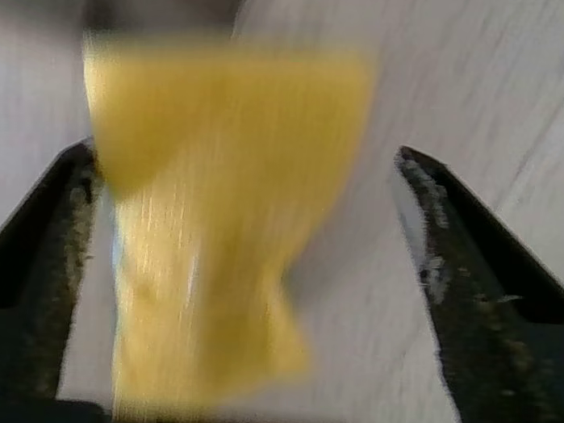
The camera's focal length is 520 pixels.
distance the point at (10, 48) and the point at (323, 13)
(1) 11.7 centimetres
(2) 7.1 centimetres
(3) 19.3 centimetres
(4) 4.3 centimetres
2
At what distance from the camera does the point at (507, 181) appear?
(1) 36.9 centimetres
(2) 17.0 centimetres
2
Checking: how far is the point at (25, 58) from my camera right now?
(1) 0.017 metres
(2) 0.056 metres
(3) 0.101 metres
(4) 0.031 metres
3
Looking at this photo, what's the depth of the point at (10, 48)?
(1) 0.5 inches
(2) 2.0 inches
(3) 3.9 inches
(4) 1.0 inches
3
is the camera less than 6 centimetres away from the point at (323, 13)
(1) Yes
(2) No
2
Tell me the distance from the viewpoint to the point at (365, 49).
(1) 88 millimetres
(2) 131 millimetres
2
